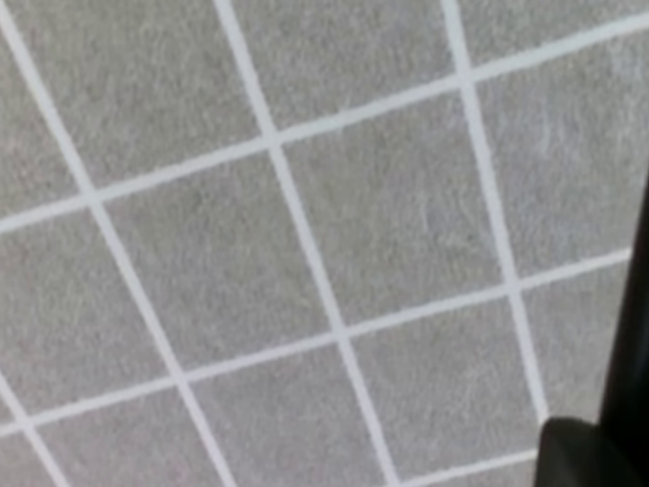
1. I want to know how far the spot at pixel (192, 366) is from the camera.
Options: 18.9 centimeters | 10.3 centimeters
18.9 centimeters
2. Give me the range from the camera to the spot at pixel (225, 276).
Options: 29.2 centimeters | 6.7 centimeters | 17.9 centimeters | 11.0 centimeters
17.9 centimeters
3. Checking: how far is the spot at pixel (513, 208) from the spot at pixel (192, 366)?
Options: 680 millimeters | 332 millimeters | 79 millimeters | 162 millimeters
79 millimeters
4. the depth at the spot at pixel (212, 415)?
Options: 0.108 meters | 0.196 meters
0.196 meters
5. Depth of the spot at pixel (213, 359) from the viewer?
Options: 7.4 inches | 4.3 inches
7.4 inches
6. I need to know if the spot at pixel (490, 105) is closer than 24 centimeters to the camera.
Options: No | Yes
Yes
